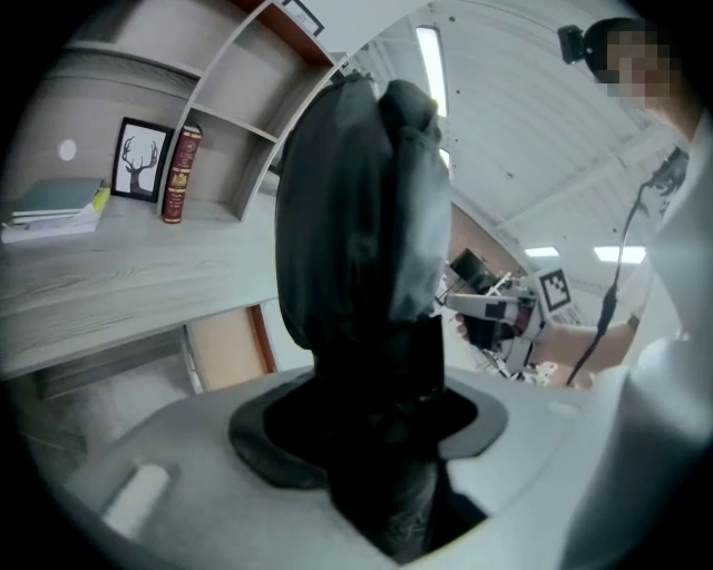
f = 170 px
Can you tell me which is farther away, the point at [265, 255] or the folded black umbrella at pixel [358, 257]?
The point at [265, 255]

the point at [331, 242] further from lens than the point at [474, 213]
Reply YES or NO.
NO

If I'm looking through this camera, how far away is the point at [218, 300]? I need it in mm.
265 mm

